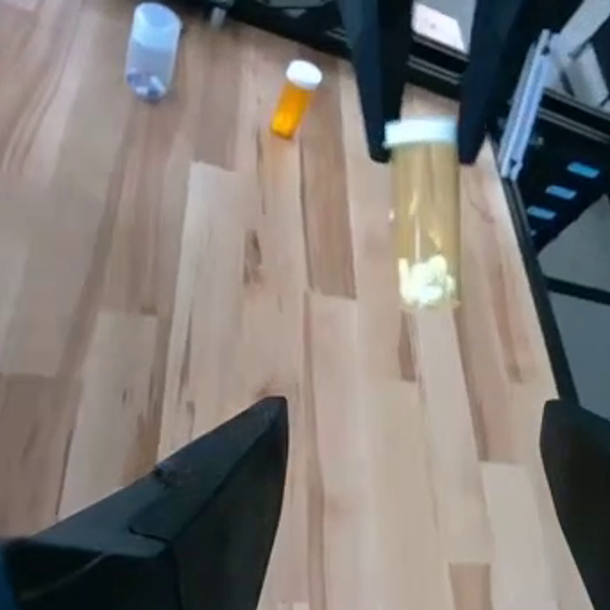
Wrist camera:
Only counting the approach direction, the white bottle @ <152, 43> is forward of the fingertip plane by 14.6 in.
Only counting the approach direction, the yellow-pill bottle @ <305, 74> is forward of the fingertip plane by 16.1 in.
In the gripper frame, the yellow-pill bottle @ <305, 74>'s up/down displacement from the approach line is 3.5 in up.
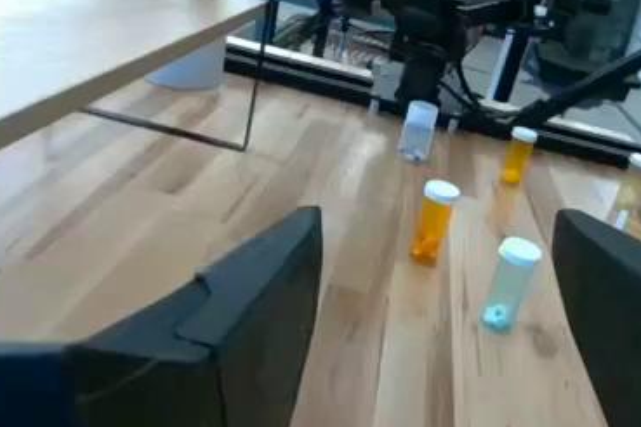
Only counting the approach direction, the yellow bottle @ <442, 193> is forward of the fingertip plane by 11.6 in.
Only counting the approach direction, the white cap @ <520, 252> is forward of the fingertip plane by 8.9 in.
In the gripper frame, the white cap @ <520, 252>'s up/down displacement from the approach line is 5.5 in down.
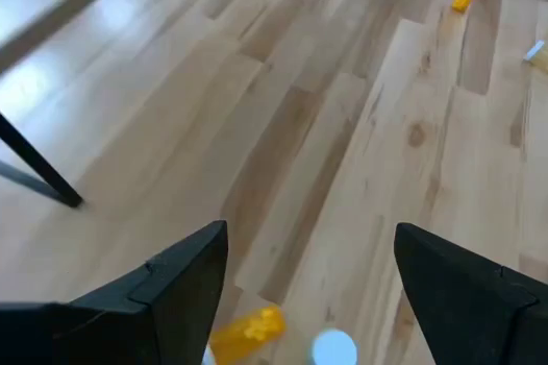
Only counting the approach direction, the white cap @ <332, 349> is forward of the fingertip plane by 2.4 in.
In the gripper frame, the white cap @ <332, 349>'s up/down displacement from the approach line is 4.4 in down.
